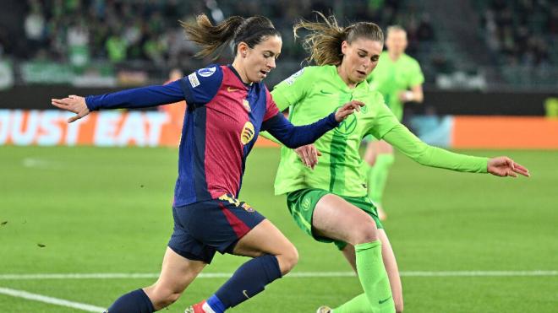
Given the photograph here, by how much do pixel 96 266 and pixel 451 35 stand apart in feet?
155

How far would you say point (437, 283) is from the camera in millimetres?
17297

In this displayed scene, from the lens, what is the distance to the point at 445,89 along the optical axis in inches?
2153

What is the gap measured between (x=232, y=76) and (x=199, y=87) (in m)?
0.39

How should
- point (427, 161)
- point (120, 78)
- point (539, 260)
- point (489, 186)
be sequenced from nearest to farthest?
point (427, 161), point (539, 260), point (489, 186), point (120, 78)

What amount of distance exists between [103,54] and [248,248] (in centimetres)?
4664

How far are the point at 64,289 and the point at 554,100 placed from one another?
39.8 m

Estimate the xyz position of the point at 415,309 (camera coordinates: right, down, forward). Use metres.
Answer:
(0.95, 1.07, 15.05)

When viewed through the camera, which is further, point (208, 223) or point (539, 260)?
point (539, 260)

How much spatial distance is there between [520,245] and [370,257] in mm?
10017

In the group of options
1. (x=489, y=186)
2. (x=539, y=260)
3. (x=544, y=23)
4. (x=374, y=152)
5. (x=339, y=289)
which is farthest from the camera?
(x=544, y=23)

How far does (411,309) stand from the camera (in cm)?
1505

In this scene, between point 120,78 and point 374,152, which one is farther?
point 120,78

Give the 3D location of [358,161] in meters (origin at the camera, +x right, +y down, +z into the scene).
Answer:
(0.49, 0.03, 13.45)

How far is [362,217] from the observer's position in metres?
12.4

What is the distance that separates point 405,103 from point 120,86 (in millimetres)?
7250

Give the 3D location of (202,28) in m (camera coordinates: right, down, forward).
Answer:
(-0.42, -0.71, 11.91)

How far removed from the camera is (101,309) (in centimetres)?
1457

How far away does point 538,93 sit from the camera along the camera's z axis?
180 ft

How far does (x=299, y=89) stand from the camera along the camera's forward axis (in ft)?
44.4

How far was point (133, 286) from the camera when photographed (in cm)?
1658

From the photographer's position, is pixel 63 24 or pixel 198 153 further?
pixel 63 24

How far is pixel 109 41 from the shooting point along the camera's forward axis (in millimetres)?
56812
